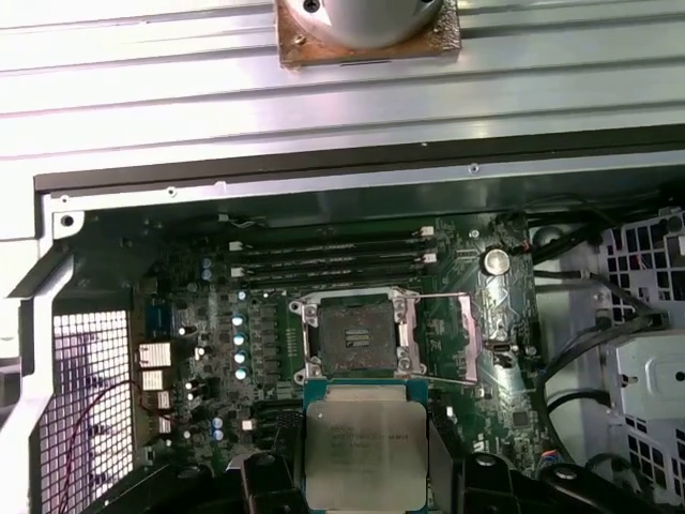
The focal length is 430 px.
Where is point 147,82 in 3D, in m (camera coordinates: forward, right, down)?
(0.371, -0.170, -0.157)

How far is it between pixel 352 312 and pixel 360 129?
157 millimetres

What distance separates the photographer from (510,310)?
0.333 m

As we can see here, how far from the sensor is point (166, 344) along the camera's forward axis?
307 millimetres

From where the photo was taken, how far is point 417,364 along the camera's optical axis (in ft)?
1.052

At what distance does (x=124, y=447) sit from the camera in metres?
0.287

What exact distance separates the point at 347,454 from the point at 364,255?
0.200 m

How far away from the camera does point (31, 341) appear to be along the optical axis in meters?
0.208

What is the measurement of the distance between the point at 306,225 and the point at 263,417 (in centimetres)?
15.2

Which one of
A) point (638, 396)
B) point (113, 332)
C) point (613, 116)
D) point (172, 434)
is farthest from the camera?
point (613, 116)

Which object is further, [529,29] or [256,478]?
[529,29]

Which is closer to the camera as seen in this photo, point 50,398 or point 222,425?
point 50,398

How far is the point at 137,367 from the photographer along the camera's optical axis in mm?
307

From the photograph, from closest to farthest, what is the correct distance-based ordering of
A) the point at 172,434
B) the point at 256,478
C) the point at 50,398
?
the point at 256,478 → the point at 50,398 → the point at 172,434

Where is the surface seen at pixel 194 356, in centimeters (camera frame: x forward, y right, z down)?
(33.4, -11.5, 7.5)

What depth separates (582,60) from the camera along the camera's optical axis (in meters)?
0.365

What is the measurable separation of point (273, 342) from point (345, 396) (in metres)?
0.181

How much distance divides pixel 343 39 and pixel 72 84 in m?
0.242

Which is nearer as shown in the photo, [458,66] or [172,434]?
[172,434]

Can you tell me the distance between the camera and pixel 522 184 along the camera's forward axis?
0.232 metres

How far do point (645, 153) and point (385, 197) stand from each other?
133 millimetres

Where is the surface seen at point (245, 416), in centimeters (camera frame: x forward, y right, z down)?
(32.9, -7.3, 12.0)

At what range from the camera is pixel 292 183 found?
192 mm
